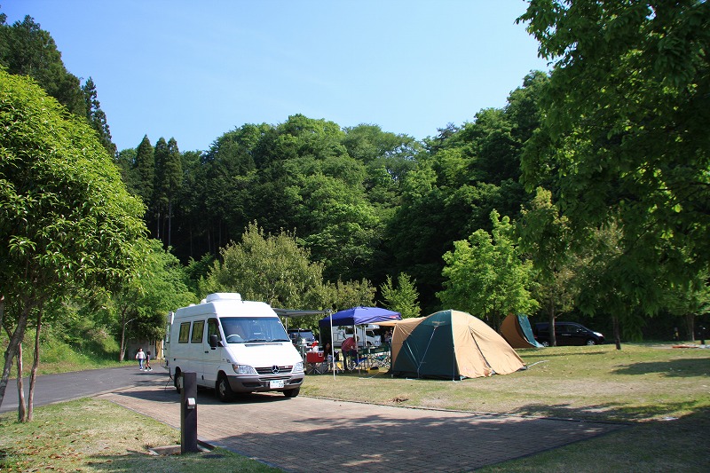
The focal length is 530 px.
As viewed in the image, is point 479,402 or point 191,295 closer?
point 479,402

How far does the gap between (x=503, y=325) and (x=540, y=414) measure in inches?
839

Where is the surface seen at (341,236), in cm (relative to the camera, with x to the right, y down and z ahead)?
(-136, 0, 5209)

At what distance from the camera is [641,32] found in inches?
252

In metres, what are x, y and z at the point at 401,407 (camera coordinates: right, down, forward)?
(1.00, 3.67, 11.28)

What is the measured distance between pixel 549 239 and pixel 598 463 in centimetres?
308

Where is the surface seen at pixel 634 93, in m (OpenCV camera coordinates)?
(3.76, -1.93, 7.10)

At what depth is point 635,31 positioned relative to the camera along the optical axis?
20.6 ft

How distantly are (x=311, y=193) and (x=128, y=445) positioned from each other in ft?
166

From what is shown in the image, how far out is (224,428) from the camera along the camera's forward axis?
9344 mm

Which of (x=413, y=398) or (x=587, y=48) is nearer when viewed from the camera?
(x=587, y=48)

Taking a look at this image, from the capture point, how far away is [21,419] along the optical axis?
10.2 metres

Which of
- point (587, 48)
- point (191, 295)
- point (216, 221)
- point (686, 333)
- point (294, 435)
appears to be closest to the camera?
point (587, 48)

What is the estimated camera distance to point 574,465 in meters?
5.84

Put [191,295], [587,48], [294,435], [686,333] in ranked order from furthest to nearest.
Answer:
[191,295], [686,333], [294,435], [587,48]

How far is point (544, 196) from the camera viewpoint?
92.0 ft

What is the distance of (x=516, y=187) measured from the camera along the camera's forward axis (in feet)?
134

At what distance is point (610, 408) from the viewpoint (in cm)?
947

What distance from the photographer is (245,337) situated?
1362cm

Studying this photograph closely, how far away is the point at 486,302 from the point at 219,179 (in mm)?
45436

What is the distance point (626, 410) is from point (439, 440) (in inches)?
151

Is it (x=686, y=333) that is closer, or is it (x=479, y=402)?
(x=479, y=402)

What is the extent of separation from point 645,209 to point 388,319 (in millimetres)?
15759
